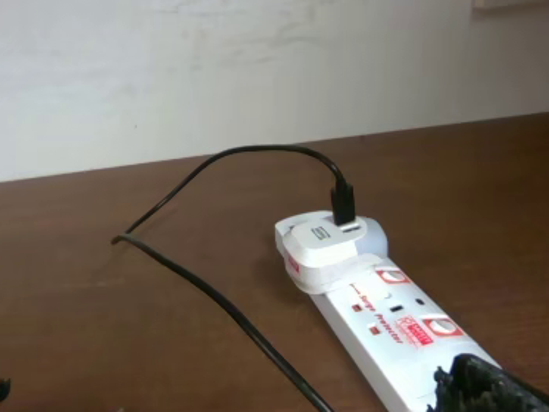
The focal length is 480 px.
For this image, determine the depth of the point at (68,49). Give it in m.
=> Approx. 0.533m.
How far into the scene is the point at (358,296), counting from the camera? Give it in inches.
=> Approx. 13.0in.
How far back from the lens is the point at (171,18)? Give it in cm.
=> Approx. 53.3cm.
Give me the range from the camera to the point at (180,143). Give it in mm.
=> Approx. 608mm.
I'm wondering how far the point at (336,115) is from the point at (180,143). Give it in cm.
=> Approx. 20.2cm.
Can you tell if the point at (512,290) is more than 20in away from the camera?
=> No.
